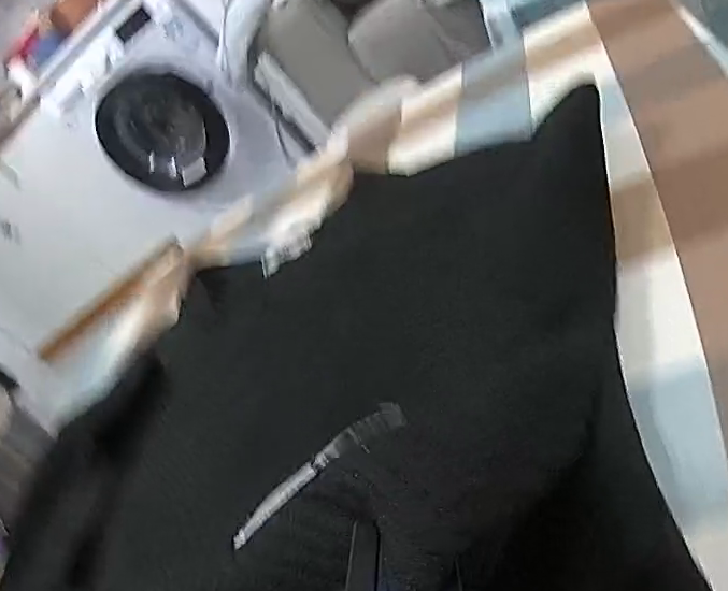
> Looking at this photo, is the point at [43, 210] or the sweater at [420, 330] farther from where the picture was taken?
[a] the sweater at [420, 330]
[b] the point at [43, 210]
b
> Looking at this photo, is the point at [226, 106] or the point at [440, 245] farther from where the picture was taken?
[a] the point at [440, 245]
[b] the point at [226, 106]
b
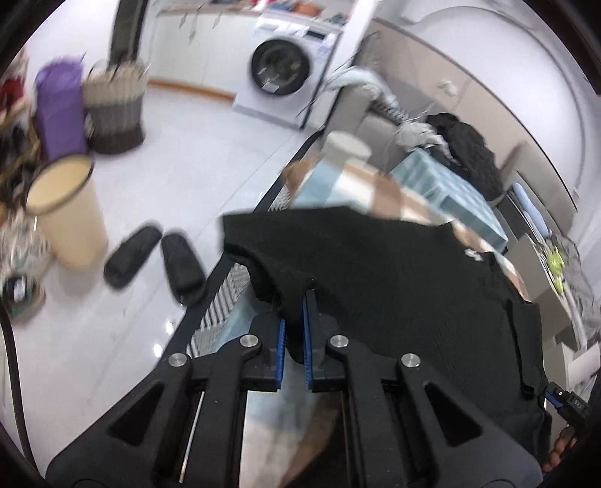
> Looking at this photo, is the washing machine at [282, 68] or the woven basket at [115, 109] farther from where the picture was taken?
[a] the woven basket
[b] the washing machine
b
> Looking at this photo, is the point at [267, 327] or the point at [471, 200] farther from where the picture was taken?
[a] the point at [471, 200]
[b] the point at [267, 327]
a
